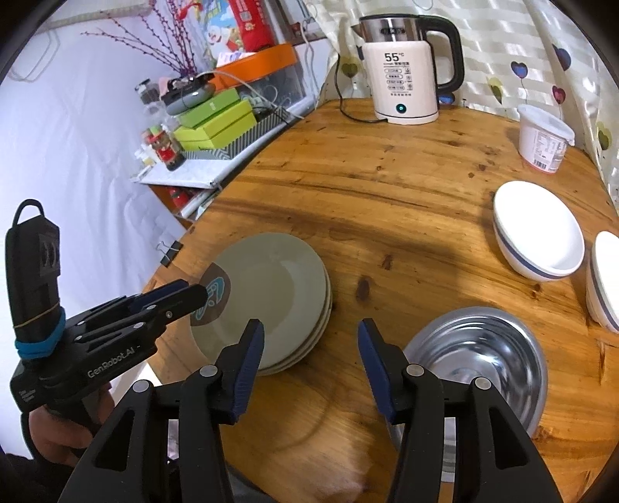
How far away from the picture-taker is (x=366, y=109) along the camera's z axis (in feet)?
1.57

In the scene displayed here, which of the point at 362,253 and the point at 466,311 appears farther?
the point at 362,253

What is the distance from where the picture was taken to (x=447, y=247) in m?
0.22

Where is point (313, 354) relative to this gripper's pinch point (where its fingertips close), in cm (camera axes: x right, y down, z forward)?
(0.3, 4.7, 7.6)

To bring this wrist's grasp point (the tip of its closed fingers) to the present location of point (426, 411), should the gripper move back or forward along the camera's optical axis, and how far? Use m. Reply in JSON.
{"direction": "back", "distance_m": 0.075}

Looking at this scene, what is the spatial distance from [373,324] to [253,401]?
155 millimetres

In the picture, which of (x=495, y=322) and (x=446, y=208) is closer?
(x=495, y=322)

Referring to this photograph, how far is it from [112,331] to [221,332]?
0.399ft

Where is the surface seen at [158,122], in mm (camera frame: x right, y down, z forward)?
(-591, -550, 675)

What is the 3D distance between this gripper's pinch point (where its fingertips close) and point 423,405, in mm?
80

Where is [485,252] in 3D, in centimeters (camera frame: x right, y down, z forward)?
(18.8, -1.1, 20.3)

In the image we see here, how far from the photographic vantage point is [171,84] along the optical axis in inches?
17.12

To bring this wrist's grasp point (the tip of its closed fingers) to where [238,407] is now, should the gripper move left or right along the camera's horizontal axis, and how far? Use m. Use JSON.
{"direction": "left", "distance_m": 0.025}

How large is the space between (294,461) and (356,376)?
0.10 meters

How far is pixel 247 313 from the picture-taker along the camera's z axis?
0.751 ft

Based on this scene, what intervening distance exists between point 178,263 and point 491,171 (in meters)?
0.52

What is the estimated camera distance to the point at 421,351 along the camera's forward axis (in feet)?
0.48

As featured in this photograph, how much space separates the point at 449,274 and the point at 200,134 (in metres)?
0.59

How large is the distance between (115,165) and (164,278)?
88.1cm

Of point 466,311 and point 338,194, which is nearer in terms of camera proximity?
point 466,311

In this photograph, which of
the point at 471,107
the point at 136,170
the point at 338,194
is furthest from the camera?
the point at 136,170

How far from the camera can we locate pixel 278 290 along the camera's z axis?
232 millimetres

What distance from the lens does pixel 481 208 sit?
0.764ft

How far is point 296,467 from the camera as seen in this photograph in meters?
0.15

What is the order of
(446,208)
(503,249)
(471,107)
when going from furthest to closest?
(471,107) → (446,208) → (503,249)

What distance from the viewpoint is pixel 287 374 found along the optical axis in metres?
0.20

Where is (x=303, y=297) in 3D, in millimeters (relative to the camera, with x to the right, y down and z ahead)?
(-4, 30, 206)
